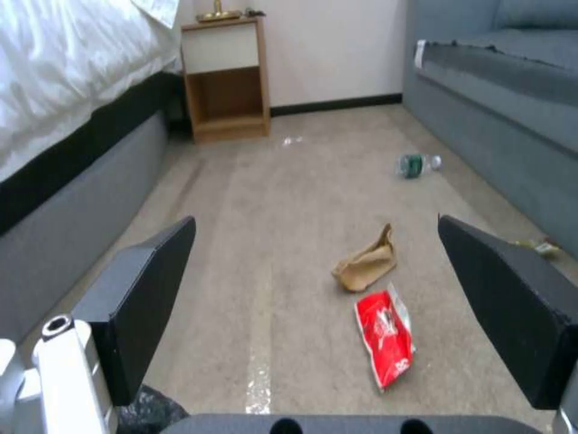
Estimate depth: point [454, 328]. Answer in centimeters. That's 58.1 centimeters.
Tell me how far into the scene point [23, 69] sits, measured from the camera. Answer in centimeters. Looks like 59.8 centimeters.
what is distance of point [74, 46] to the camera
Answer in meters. Maybe 0.757 meters.
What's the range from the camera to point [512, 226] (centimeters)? The camera is 81.1 centimeters from point [512, 226].
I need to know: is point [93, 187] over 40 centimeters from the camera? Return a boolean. True
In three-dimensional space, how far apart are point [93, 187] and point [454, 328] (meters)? ~0.951 meters
